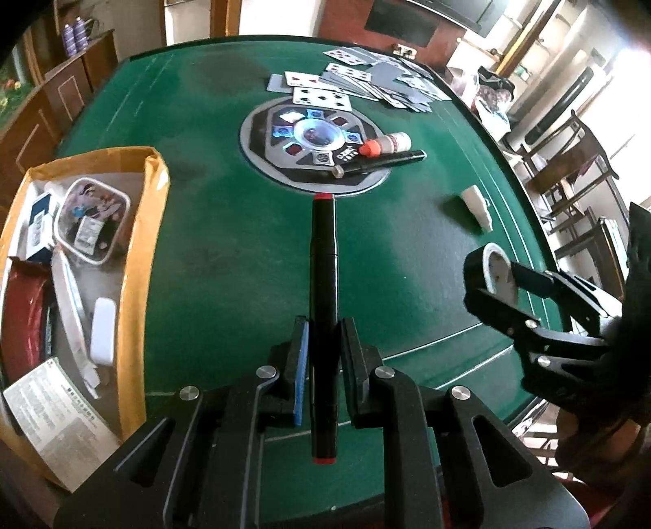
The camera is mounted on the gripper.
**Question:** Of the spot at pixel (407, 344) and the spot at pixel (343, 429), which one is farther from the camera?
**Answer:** the spot at pixel (407, 344)

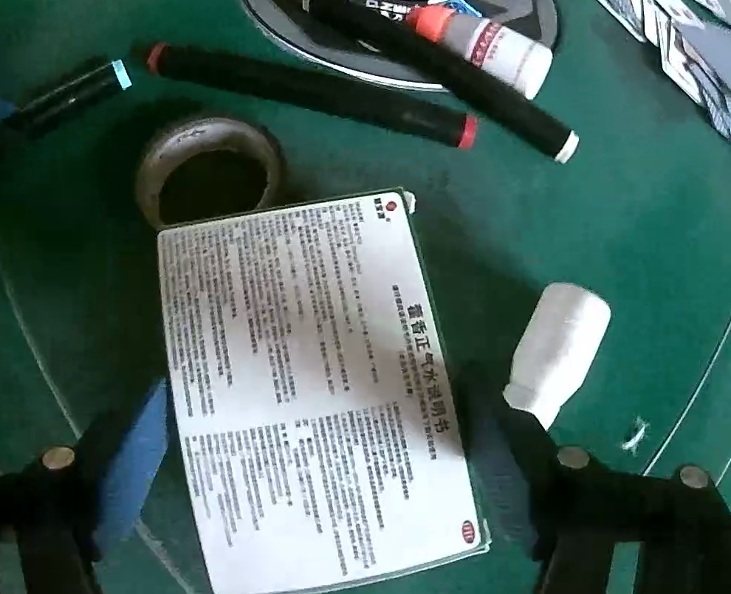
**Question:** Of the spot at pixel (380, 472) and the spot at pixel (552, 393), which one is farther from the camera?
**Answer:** the spot at pixel (552, 393)

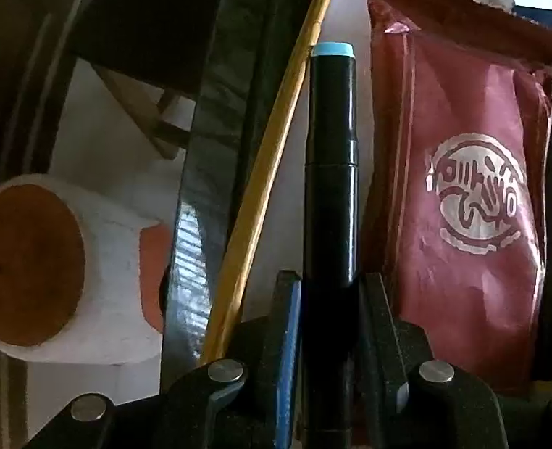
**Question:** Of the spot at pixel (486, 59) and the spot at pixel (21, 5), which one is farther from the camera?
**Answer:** the spot at pixel (21, 5)

